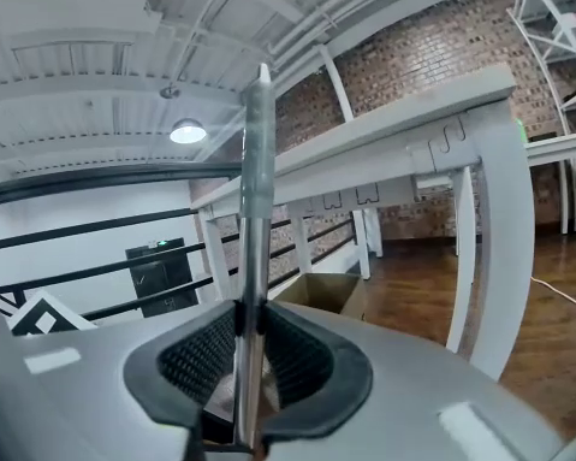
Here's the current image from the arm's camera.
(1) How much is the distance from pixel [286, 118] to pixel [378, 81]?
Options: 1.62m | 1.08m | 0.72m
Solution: 1.08m
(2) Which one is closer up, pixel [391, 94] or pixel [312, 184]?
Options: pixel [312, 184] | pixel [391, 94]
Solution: pixel [312, 184]
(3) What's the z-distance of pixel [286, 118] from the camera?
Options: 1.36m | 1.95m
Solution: 1.95m
